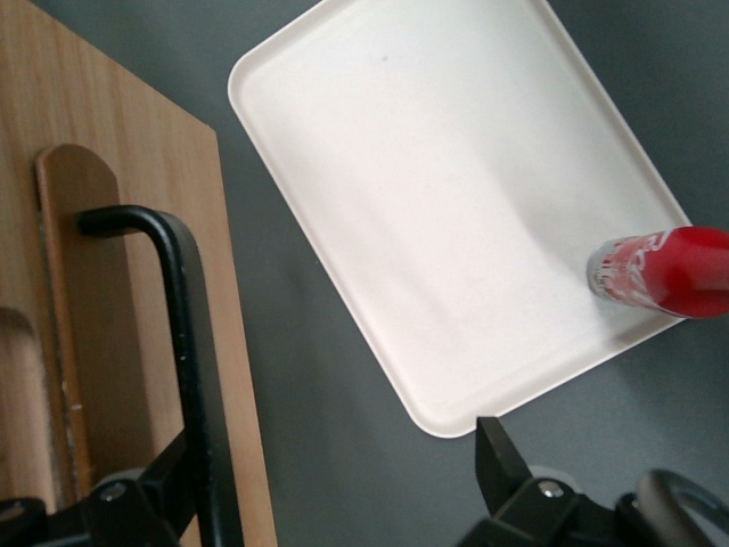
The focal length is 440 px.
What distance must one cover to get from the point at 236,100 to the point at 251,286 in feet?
0.562

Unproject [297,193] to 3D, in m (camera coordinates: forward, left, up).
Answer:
(0.399, 0.065, 0.074)

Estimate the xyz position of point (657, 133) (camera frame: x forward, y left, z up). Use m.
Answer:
(0.352, -0.233, 0.114)

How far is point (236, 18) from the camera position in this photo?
40.2cm

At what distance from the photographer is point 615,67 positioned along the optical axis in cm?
35.5

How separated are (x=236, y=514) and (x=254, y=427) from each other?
0.117 metres

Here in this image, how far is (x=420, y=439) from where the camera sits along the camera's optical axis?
38.8cm

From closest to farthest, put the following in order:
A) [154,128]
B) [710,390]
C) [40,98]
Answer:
[40,98], [154,128], [710,390]

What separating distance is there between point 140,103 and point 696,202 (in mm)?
397

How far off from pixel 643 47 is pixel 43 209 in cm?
42.1

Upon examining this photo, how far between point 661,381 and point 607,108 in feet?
0.746

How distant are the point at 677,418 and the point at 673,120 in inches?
9.55

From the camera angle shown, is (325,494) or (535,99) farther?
(325,494)

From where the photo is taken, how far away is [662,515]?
8.5cm

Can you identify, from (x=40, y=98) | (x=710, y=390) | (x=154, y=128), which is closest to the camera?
(x=40, y=98)

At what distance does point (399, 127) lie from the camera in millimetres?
383

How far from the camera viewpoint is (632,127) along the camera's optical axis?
35.5 cm

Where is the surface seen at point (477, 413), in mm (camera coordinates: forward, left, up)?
(379, -94, -120)

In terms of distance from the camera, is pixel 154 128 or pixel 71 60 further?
pixel 154 128

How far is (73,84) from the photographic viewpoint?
0.156 metres

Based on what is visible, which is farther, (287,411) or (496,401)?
(287,411)

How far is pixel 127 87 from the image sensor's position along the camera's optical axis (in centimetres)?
18.9

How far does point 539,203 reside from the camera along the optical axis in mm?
368
